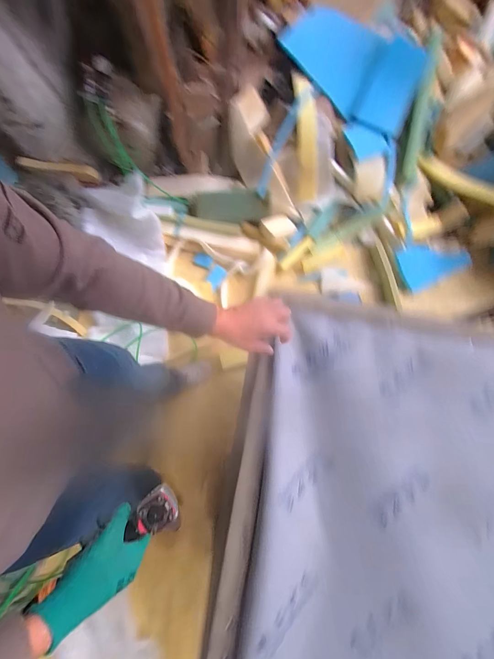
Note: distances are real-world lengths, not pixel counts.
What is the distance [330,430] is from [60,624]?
21.27 inches

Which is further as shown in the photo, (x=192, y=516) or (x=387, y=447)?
(x=192, y=516)

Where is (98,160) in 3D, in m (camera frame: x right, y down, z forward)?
(-0.767, -0.871, 1.389)

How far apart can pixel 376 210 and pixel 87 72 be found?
4.486ft

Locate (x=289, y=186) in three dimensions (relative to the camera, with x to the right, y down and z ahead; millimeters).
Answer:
(228, -764, 1433)

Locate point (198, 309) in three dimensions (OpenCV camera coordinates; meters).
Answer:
(-0.083, -0.035, 0.463)

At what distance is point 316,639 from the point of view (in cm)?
50.1

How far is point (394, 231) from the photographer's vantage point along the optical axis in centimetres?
135.7

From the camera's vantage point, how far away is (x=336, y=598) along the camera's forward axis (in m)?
0.522

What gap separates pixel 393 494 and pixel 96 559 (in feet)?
1.785

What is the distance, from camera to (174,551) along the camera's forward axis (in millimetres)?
1197

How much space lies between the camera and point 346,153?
1.291m

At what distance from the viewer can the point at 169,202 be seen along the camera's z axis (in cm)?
145.0

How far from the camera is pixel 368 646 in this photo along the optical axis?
0.512 meters

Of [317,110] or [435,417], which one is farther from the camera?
[317,110]

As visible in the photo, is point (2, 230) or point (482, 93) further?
point (482, 93)

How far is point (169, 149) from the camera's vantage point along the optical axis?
1.467m

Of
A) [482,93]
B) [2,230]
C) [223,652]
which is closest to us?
[2,230]

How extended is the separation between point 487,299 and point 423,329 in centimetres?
99.4

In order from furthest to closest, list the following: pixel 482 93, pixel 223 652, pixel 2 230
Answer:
pixel 482 93 > pixel 223 652 > pixel 2 230

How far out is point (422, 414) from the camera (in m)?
0.586

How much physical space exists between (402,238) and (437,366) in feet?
3.337

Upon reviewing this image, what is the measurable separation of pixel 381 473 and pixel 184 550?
1.074m
